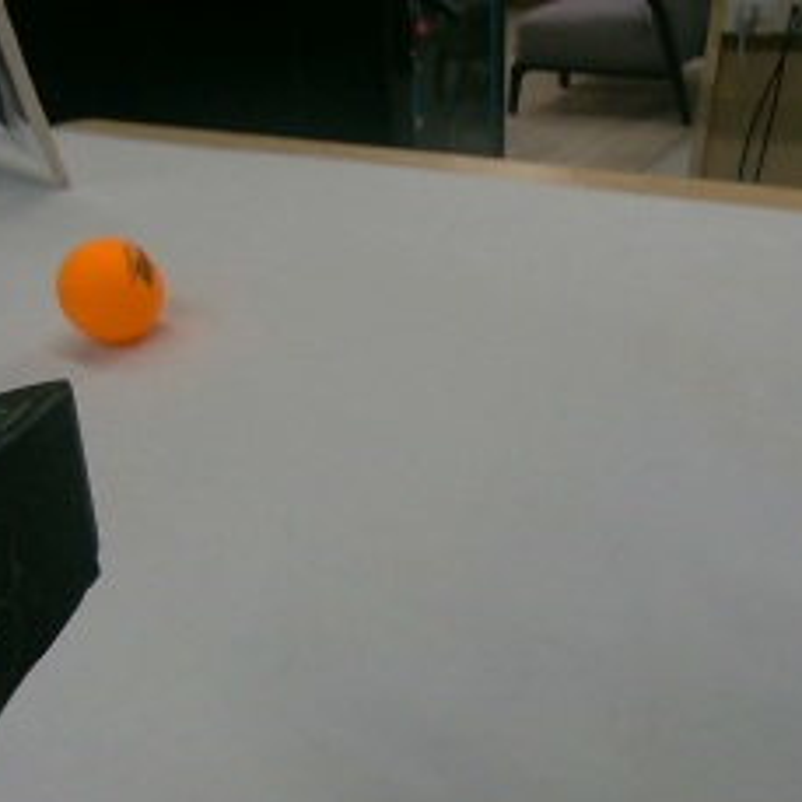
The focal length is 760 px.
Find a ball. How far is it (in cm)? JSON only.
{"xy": [110, 292], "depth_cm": 28.5}
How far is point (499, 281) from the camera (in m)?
0.335
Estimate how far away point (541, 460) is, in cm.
22.7
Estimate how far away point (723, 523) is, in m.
0.198
